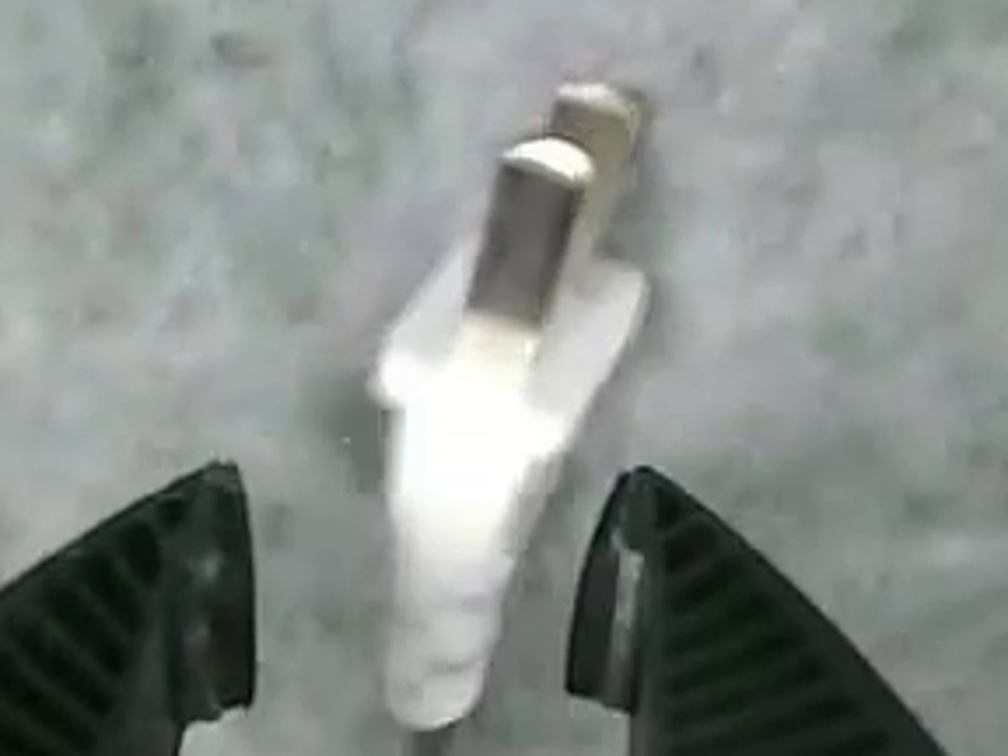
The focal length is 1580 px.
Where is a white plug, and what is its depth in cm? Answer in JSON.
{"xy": [516, 330], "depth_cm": 12.8}
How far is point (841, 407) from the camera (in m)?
0.142
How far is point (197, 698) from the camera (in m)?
0.116
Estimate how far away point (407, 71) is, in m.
0.128
